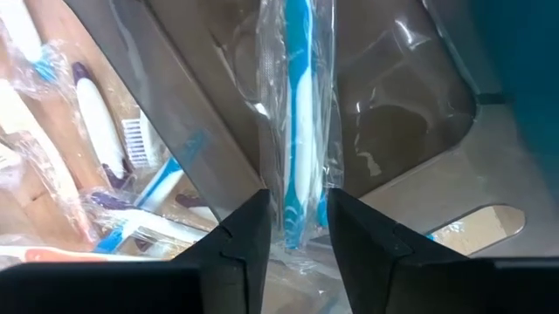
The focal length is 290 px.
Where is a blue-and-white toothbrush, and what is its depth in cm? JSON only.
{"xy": [300, 147], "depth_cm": 12.3}
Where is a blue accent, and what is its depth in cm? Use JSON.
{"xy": [303, 18], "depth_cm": 11.6}
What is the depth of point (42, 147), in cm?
17.4
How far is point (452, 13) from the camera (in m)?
0.14
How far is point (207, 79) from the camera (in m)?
0.16
